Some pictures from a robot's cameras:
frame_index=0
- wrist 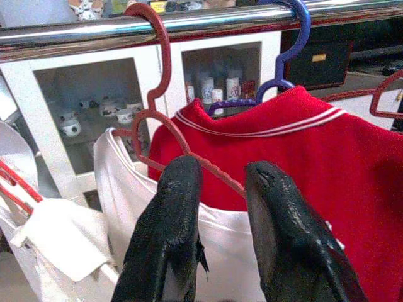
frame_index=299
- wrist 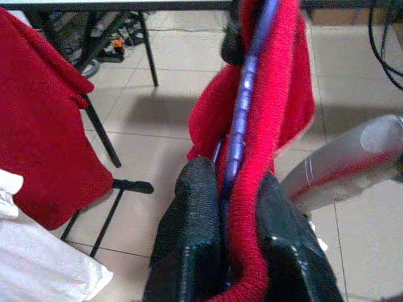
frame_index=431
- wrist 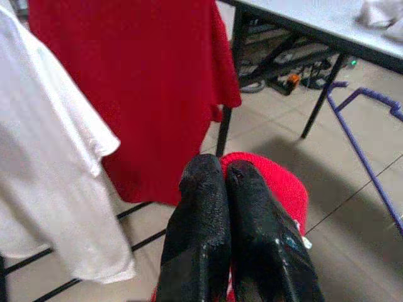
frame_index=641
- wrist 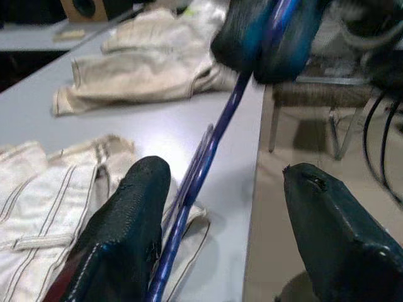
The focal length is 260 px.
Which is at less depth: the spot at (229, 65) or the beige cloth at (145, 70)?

The nearer one is the spot at (229, 65).

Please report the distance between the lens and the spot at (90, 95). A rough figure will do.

I'd estimate 53 cm.

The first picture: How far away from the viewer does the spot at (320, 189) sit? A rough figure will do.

It's 23 cm away.

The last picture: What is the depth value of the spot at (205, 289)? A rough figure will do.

Maybe 26 cm.

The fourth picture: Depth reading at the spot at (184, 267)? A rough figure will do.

The spot at (184, 267) sits about 27 cm away.

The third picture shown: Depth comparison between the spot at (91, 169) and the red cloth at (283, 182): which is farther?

the spot at (91, 169)

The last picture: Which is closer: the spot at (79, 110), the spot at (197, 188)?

The spot at (197, 188) is nearer.

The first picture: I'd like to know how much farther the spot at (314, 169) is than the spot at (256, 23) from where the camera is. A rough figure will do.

Close to 4 cm.

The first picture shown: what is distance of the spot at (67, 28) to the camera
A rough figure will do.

Somewhere near 16 cm.

